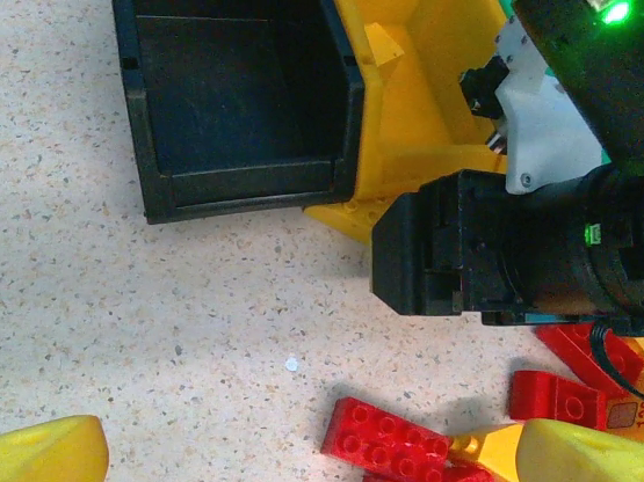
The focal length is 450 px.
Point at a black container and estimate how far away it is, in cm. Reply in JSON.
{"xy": [243, 89], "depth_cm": 31.0}
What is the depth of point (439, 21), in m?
0.341
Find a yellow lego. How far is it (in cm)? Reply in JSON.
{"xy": [487, 448], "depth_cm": 24.1}
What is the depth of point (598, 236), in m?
0.154
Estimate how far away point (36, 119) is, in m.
0.269
